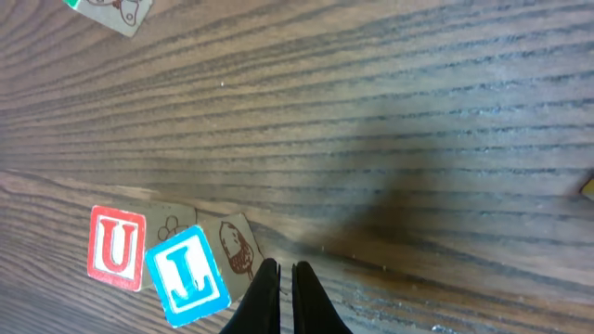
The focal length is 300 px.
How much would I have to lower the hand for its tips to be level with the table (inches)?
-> 1in
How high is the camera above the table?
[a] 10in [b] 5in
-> [b]
